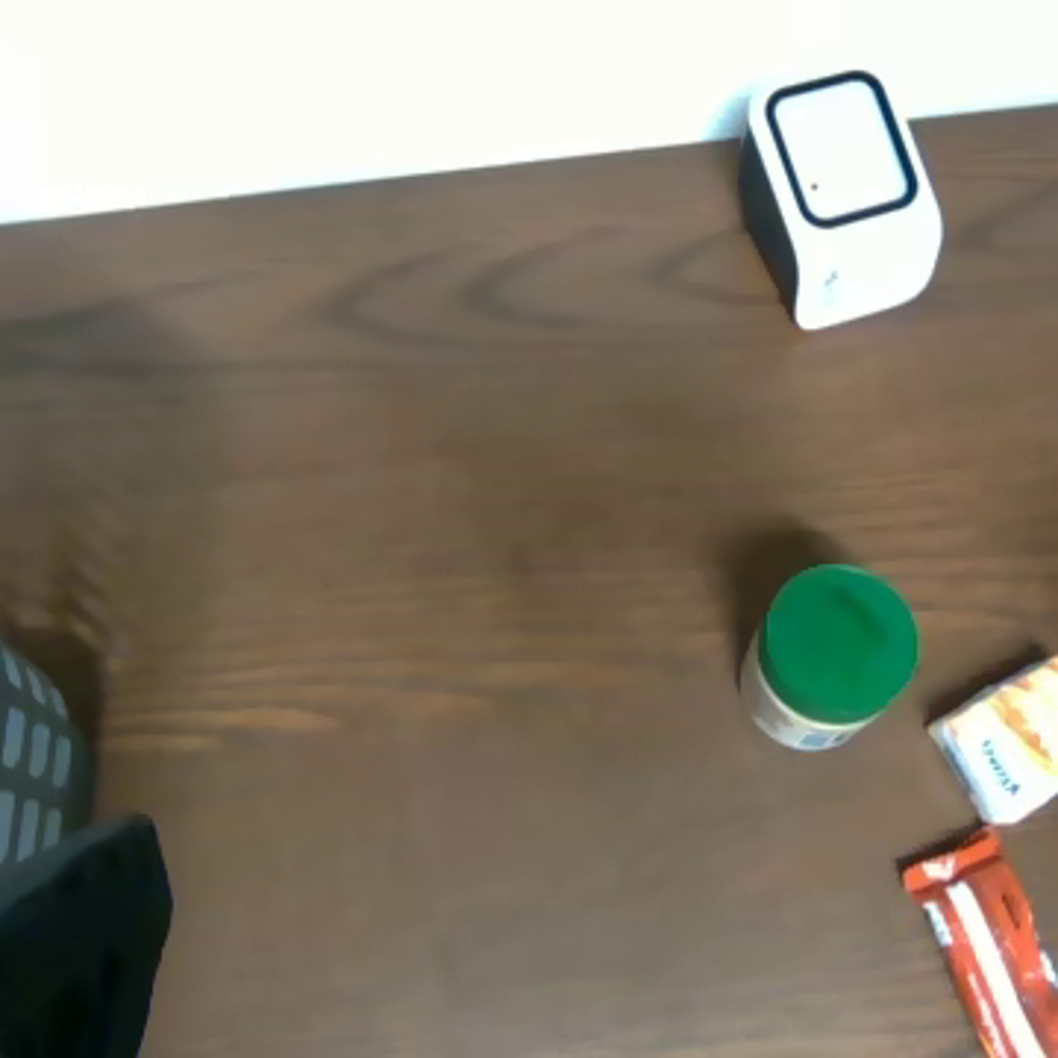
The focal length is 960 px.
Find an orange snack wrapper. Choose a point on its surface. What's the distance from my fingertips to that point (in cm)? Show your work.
Where the fingertips would meet: at (603, 868), depth: about 9.5 cm
Orange snack wrapper: at (962, 883), depth: about 44.3 cm
Forward = object depth - fingertip depth = 44.3 - 9.5 = 34.8 cm
Right of the fingertips: about 16.4 cm
Down from the fingertips: about 13.1 cm
Straight-line distance = sqrt(forward^2 + right^2 + down^2) = sqrt(34.8^2 + 16.4^2 + 13.1^2) = 40.6 cm
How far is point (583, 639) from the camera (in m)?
0.495
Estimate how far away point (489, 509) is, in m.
0.523
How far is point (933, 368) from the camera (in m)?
0.562
